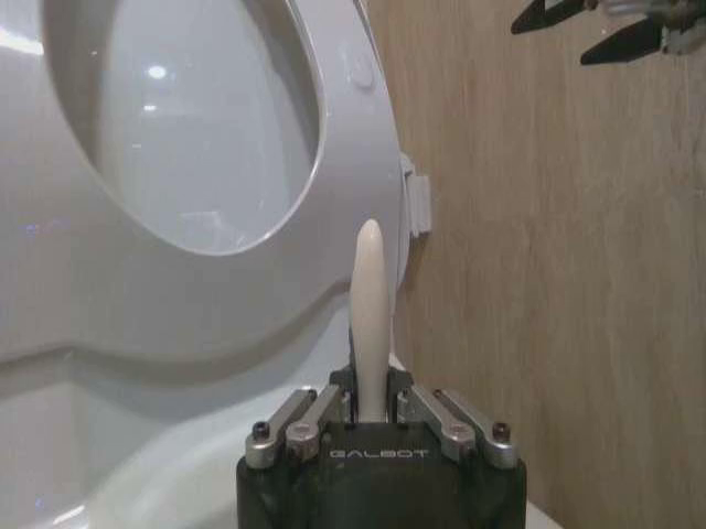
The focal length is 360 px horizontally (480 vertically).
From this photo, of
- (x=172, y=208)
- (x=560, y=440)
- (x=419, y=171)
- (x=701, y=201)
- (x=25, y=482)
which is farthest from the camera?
(x=419, y=171)

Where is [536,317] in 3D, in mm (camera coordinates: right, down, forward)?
(305, 60, 588)

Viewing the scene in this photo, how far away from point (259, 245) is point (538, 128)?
48.8 cm

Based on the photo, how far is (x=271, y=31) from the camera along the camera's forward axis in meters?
0.402

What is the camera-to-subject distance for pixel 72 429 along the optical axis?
22.6 cm

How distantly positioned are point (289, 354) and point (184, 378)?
0.284 ft

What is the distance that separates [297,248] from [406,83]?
57.0 centimetres

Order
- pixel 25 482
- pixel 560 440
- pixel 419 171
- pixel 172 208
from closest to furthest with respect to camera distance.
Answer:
pixel 25 482, pixel 172 208, pixel 560 440, pixel 419 171

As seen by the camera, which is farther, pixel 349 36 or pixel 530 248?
pixel 530 248

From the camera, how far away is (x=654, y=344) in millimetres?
456

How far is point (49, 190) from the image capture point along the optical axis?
0.215m

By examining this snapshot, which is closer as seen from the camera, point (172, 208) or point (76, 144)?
point (76, 144)

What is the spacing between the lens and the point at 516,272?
61.1 centimetres

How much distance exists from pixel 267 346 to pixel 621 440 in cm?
50.9

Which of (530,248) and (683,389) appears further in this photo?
(530,248)

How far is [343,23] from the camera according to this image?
0.369 meters

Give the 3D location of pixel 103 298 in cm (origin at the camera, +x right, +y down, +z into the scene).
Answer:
(-16.2, 1.4, 23.0)

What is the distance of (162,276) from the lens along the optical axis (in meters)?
0.249

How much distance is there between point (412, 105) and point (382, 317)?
25.27 inches

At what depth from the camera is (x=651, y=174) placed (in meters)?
0.447

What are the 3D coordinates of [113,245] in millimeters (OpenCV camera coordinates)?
(-157, -12, 233)

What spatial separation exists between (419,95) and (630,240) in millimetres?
428

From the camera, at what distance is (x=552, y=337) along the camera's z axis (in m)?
0.568
